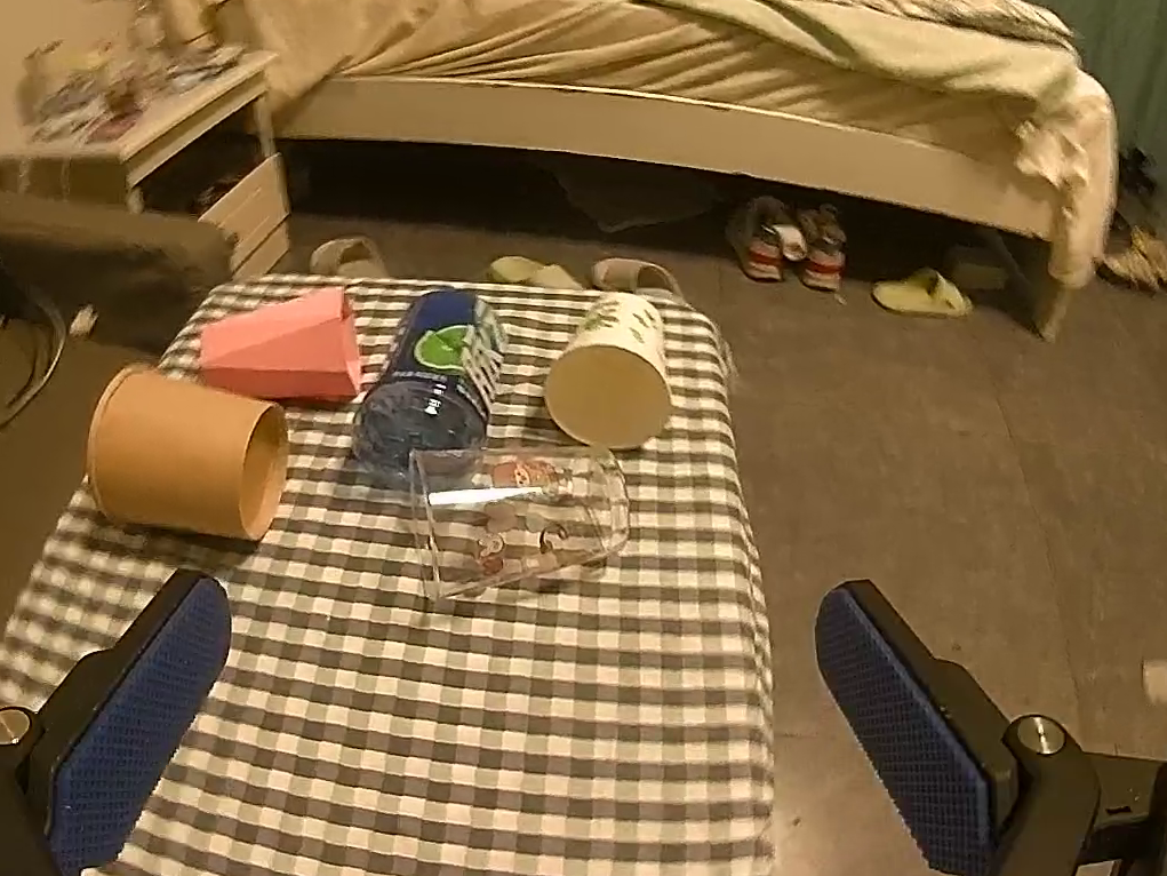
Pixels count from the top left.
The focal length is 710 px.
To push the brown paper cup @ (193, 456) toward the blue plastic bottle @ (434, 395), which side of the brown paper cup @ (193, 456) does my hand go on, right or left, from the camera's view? Left.
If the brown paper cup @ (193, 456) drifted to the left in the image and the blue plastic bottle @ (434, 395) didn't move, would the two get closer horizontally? No.
